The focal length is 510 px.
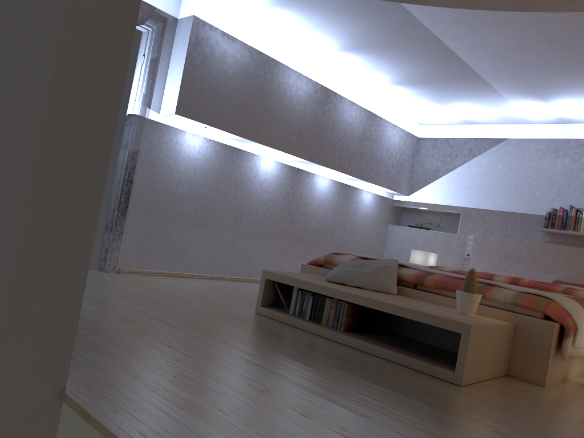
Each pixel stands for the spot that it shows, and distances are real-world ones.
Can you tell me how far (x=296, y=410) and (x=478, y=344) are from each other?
127cm

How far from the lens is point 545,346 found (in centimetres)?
284

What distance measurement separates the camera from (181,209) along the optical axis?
455 centimetres

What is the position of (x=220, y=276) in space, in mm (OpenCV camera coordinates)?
(-698, 563, 4971)

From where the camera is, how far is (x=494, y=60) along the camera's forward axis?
4386mm

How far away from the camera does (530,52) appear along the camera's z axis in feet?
13.5

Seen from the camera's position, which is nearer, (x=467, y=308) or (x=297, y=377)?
(x=297, y=377)

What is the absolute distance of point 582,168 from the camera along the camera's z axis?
5.59 m

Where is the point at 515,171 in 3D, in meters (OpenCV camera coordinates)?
(2.69, -0.56, 6.07)

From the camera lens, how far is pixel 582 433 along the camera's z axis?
2065mm

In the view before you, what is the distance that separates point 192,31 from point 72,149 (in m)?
3.02

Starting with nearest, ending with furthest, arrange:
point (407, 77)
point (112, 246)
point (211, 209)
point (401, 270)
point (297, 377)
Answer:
point (297, 377) → point (401, 270) → point (112, 246) → point (211, 209) → point (407, 77)

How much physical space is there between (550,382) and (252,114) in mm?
3247

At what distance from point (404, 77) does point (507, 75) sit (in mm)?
1007

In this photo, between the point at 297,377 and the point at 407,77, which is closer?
the point at 297,377

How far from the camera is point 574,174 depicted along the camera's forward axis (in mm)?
5637

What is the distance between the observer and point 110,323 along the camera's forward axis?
8.06 feet

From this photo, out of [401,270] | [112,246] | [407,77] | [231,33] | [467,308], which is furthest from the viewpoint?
[407,77]

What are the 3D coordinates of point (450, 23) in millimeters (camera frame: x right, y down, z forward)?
(1211, -1494, 3856)

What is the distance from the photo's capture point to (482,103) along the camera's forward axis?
560 cm

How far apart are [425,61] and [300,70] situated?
1244 millimetres

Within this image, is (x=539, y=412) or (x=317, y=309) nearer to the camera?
(x=539, y=412)

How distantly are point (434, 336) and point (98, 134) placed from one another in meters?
2.43
